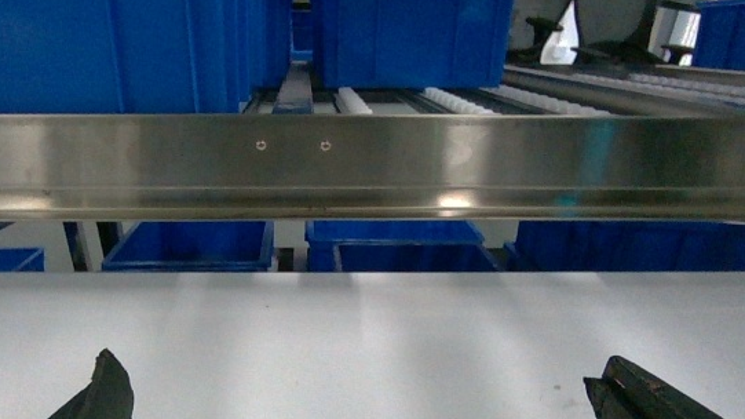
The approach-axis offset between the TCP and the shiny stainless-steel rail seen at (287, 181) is 0.41 m.
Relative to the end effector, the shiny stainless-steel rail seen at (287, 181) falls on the left.
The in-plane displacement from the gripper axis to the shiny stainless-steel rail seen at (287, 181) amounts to 0.03 m left and 0.13 m down.
